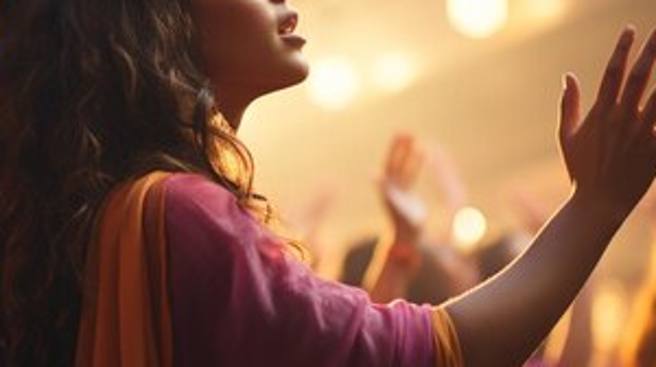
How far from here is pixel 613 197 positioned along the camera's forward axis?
4.37 ft

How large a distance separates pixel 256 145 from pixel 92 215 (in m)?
8.49

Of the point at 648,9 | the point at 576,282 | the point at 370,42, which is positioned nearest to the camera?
the point at 576,282

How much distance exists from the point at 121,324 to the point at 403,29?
6853 mm

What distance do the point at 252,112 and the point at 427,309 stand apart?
8.13 metres

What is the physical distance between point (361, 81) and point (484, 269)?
480cm

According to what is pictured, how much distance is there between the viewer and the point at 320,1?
314 inches

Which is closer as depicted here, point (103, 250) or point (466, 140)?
point (103, 250)

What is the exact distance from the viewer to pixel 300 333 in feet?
4.16

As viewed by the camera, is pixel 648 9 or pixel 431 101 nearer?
pixel 648 9

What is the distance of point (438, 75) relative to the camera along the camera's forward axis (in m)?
8.38

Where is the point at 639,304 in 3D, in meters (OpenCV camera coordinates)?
(0.97, 0.38, 3.80)

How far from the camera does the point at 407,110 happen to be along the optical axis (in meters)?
8.93

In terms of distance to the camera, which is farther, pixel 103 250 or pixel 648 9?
pixel 648 9

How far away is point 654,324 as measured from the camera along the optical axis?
3.68 m

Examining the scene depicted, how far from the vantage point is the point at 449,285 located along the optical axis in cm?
326

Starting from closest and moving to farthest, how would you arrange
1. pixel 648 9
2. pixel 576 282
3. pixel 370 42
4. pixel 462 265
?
pixel 576 282 → pixel 462 265 → pixel 648 9 → pixel 370 42

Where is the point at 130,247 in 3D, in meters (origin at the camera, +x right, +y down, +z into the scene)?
(-0.22, 0.07, 1.31)

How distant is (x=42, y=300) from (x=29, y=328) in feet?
0.13

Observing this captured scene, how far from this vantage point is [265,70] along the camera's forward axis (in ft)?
4.99

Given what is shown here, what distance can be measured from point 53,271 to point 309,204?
231 centimetres

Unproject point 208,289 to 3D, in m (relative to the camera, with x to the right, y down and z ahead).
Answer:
(-0.13, 0.12, 1.29)

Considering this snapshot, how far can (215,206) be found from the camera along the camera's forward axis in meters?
1.33
